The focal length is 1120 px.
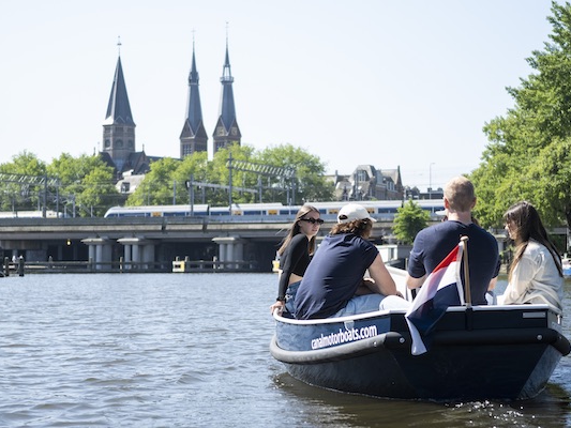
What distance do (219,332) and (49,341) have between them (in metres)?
3.46

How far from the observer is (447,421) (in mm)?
10069

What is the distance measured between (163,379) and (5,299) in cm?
2614

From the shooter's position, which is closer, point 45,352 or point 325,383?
point 325,383

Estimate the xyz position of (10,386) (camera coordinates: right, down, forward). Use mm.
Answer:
(-3163, 1987, 12869)

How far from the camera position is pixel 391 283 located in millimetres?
11255

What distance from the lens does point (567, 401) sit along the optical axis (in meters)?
11.3

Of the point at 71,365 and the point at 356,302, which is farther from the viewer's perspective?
the point at 71,365

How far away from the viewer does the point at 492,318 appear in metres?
10.4

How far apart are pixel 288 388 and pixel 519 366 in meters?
3.00

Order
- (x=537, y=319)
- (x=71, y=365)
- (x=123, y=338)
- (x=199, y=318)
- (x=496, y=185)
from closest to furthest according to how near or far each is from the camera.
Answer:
(x=537, y=319)
(x=71, y=365)
(x=123, y=338)
(x=199, y=318)
(x=496, y=185)

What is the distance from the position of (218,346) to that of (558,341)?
27.2 feet

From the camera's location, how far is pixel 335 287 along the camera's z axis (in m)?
11.5

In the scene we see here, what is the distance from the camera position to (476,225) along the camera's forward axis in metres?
10.6

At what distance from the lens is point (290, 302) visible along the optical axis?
13469mm

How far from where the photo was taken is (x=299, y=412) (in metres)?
11.0

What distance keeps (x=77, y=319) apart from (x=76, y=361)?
10.3 meters

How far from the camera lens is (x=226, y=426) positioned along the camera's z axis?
10201 millimetres

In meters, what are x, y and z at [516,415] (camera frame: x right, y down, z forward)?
(2.11, 1.84, 10.24)

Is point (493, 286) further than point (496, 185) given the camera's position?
No

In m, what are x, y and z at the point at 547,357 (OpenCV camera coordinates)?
(2.53, 1.39, 10.84)

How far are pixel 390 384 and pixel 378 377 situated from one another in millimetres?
137

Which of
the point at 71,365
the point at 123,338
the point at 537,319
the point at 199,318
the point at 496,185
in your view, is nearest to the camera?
the point at 537,319
